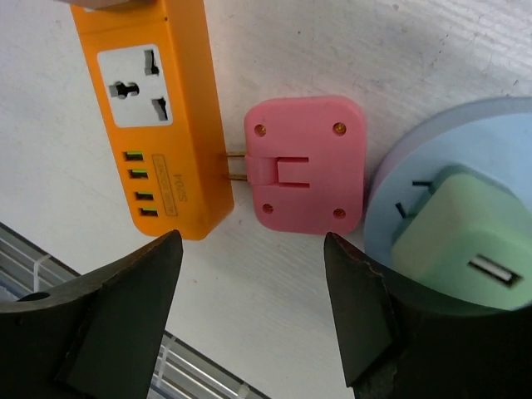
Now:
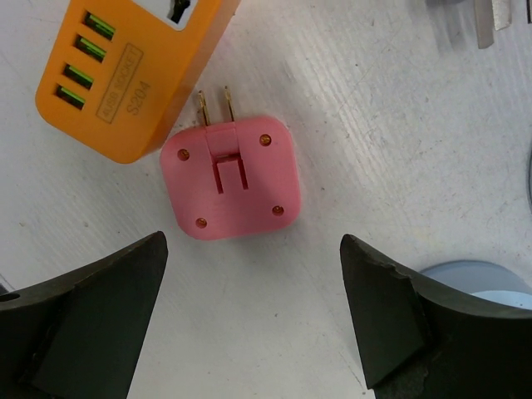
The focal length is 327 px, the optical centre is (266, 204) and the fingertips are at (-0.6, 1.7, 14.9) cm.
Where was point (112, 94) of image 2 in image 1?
[166, 195]
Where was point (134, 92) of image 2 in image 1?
[176, 185]
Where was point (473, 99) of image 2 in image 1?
out of view
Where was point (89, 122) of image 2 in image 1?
[165, 221]
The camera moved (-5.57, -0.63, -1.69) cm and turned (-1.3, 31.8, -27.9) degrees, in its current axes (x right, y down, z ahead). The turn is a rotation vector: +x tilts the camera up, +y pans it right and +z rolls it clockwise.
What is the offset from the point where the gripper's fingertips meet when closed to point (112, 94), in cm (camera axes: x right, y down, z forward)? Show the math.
Same point in image 1: (166, 195)
Lens distortion: small
With the camera's turn undone = (166, 195) rotated by (1.3, -31.8, 27.9) degrees = (-68, 60)
Disparity in x = -68 - 112 = -180 px
Pixels from centre = -68 - 266 = -334 px
Depth = (focal length * move right - pixels from centre * move ahead) / disparity = (327 * (-5.57) - (-334) * (-1.69)) / (-180) = (-1821.39 - 564.46) / (-180) = -2385.85 / (-180) = 13.3 cm
Right of the camera = (x - centre x) * depth / focal length = (112 - 266) * 13.3 / 327 = -6.3 cm
Down from the camera = (y - centre y) * depth / focal length = (94 - 204) * 13.3 / 327 = -4.5 cm
From the fingertips = (right, down, depth) - fingertips = (-6.3, -4.5, 13.3) - (-0.6, 1.7, 14.9) = (-5.7, -6.2, -1.6) cm
If I closed now, would that point be between the fingertips? no
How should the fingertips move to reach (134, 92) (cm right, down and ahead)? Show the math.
Same point in image 1: (176, 185)
Lens distortion: small
With the camera's turn undone = (176, 185) rotated by (1.3, -31.8, 27.9) degrees = (-43, 57)
Disparity in x = -43 - 134 = -177 px
Pixels from centre = -43 - 266 = -309 px
Depth = (focal length * move right - pixels from centre * move ahead) / disparity = (327 * (-5.57) - (-309) * (-1.69)) / (-177) = (-1821.39 - 522.21) / (-177) = -2343.6 / (-177) = 13.2 cm
Right of the camera = (x - centre x) * depth / focal length = (134 - 266) * 13.2 / 327 = -5.3 cm
Down from the camera = (y - centre y) * depth / focal length = (92 - 204) * 13.2 / 327 = -4.5 cm
From the fingertips = (right, down, depth) - fingertips = (-5.3, -4.5, 13.2) - (-0.6, 1.7, 14.9) = (-4.7, -6.2, -1.7) cm
If I closed now, would that point be between the fingertips? no
